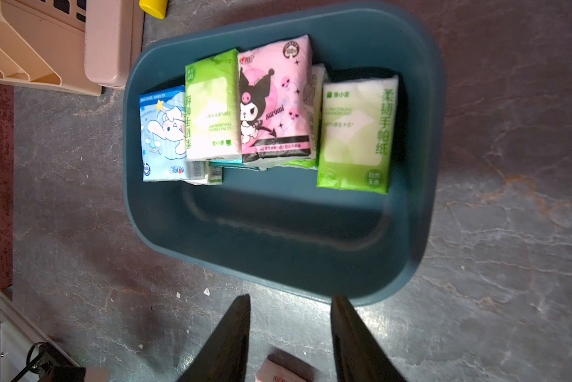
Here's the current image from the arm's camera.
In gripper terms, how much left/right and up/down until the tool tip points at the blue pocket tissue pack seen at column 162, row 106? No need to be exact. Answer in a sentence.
Aligning the claw with the blue pocket tissue pack seen at column 162, row 106 in the gripper frame takes 11 centimeters to the left and 6 centimeters up.
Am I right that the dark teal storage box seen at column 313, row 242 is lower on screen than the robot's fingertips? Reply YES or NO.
NO.
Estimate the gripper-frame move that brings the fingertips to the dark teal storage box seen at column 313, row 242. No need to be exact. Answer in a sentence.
In the end effector's own frame, reaching the dark teal storage box seen at column 313, row 242 takes a move of 2 centimeters to the right, 4 centimeters down and 9 centimeters forward.
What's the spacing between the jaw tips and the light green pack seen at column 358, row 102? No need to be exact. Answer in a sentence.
The distance separating the light green pack seen at column 358, row 102 from the fingertips is 13 centimeters.
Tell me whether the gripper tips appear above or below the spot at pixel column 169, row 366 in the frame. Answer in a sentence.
The gripper tips appear above the spot at pixel column 169, row 366 in the frame.
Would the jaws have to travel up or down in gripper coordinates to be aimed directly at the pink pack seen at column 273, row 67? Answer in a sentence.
In gripper coordinates, pointing straight at the pink pack seen at column 273, row 67 requires the gripper to move up.
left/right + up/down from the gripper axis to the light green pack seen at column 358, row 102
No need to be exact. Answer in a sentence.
The sideways and vertical offset from the gripper's axis to the light green pack seen at column 358, row 102 is 5 centimeters to the right and 7 centimeters up.
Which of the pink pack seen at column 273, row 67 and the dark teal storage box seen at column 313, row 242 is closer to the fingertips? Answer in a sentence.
From the fingertips, the nearer of the dark teal storage box seen at column 313, row 242 and the pink pack seen at column 273, row 67 is the dark teal storage box.
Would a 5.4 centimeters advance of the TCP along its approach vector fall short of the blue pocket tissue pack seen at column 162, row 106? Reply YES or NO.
YES
